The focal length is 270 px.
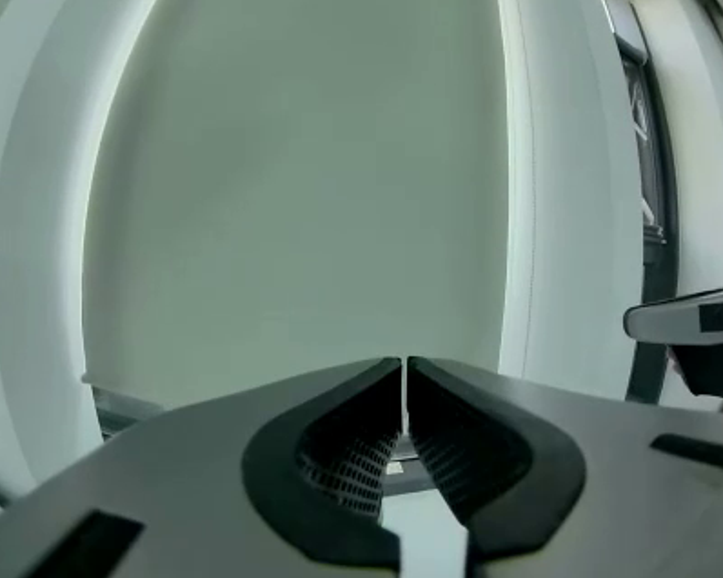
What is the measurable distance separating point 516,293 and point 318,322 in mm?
366

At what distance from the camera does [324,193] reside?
434 mm

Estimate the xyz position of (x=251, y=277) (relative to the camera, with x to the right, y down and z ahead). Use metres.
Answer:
(-0.180, -0.015, 0.447)

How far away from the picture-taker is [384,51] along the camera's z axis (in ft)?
1.297

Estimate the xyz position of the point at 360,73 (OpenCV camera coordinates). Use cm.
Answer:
(-1.4, -38.5, 40.1)

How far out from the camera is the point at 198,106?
0.382 meters

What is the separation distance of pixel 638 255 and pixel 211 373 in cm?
72.8

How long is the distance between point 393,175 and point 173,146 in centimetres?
38.7

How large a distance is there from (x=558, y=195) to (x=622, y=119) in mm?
175

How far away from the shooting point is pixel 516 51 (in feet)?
1.253

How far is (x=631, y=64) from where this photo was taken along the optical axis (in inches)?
22.38

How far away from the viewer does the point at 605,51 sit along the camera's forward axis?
239 millimetres

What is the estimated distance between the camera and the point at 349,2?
1.204 feet

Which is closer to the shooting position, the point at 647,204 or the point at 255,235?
the point at 255,235

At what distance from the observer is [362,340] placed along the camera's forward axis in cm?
48.4

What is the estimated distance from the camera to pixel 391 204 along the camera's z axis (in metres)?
0.449

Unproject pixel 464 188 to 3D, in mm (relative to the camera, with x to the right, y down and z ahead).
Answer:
(188, -183, 455)

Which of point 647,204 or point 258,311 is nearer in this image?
point 258,311

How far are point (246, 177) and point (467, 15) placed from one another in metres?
0.597

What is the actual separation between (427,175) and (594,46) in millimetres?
388
